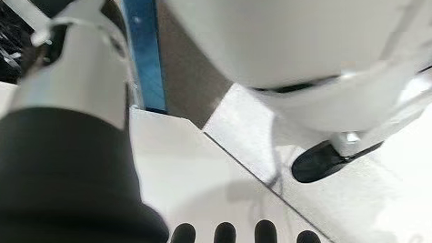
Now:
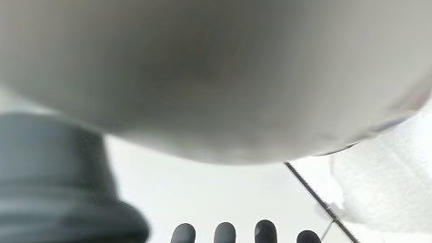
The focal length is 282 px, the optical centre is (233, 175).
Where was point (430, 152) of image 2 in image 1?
[430, 168]
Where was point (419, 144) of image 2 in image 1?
[417, 161]
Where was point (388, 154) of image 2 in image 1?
[387, 175]
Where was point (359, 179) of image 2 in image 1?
[361, 206]
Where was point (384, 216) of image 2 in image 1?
out of view
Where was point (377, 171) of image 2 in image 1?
[379, 195]
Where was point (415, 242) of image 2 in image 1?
out of view
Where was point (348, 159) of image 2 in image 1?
[345, 186]
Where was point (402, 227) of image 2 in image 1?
out of view
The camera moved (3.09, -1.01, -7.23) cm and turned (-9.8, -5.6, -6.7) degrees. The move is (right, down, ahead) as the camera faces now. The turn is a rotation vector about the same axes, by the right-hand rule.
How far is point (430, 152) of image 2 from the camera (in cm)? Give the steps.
In image 1: (430, 168)
Lens distortion: too large to triangulate
Estimated depth ≈ 54.3 cm
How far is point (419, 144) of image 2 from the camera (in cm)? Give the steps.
In image 1: (417, 161)
Lens distortion: too large to triangulate
Estimated depth ≈ 54.9 cm
